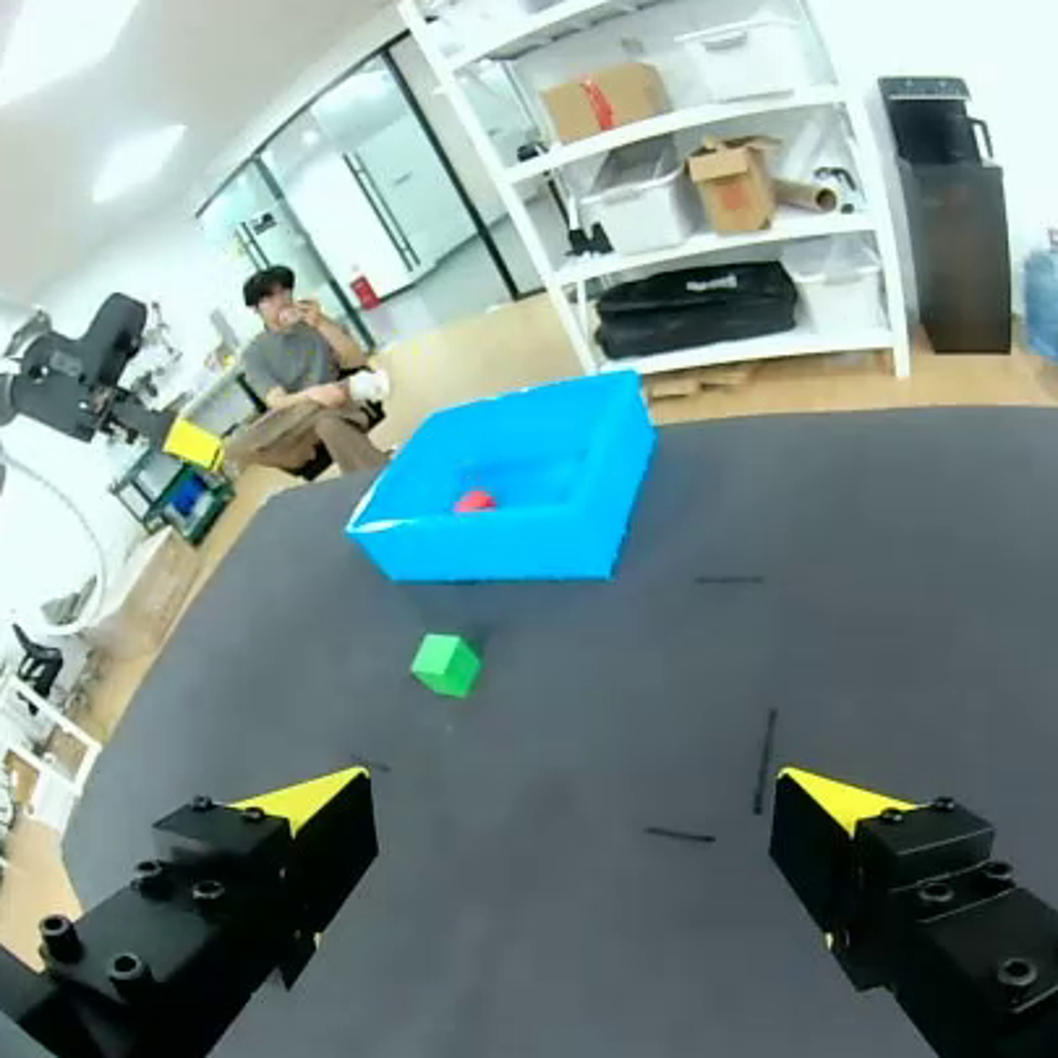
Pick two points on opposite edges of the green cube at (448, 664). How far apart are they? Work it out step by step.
Physical span ≈ 4.5 cm
Opposite edges: (417, 649), (476, 678)
Span in pixels = √((476 − 417)² + (678 − 649)²) = 66 px
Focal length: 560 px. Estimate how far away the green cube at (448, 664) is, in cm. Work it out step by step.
Distance from the camera = focal length × physical span ÷ span in pixels = 560 × 4.5 ÷ 66 = 38.2 cm
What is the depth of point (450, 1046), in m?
0.206
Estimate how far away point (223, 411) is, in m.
3.505
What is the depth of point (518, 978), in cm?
22.6
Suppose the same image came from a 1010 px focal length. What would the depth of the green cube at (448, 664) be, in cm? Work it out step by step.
Distance from the camera = focal length × physical span ÷ span in pixels = 1010 × 4.5 ÷ 66 = 68.9 cm
